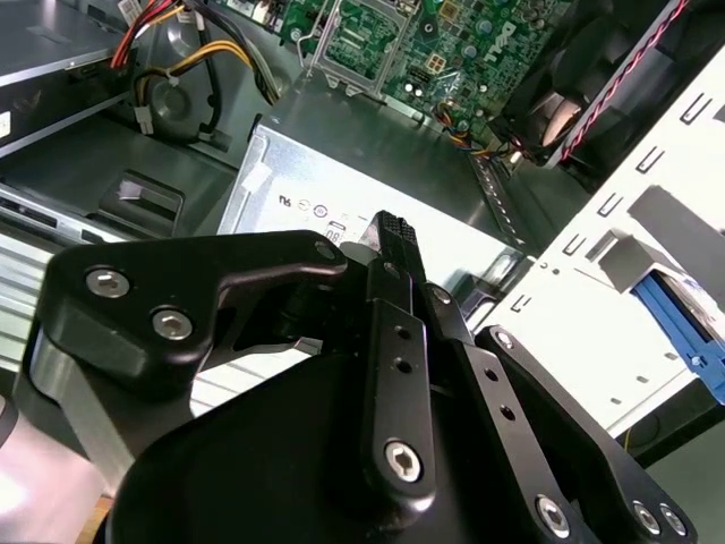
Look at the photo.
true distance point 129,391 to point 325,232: 0.155 meters
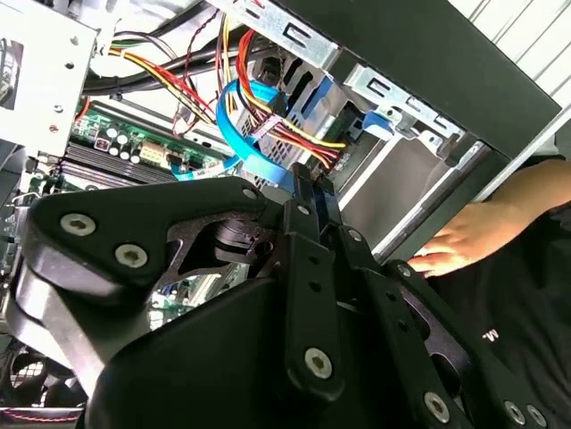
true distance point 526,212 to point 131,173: 0.509 meters
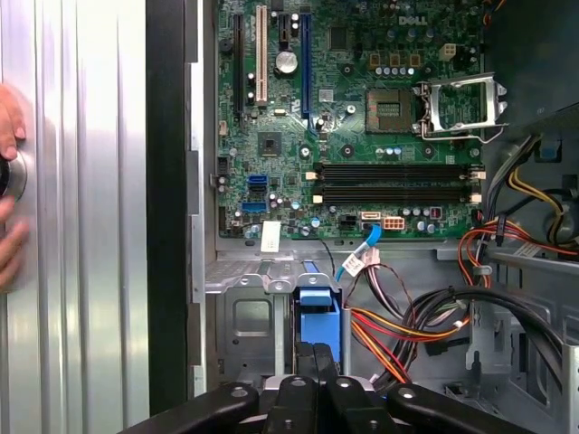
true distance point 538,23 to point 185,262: 0.306 meters
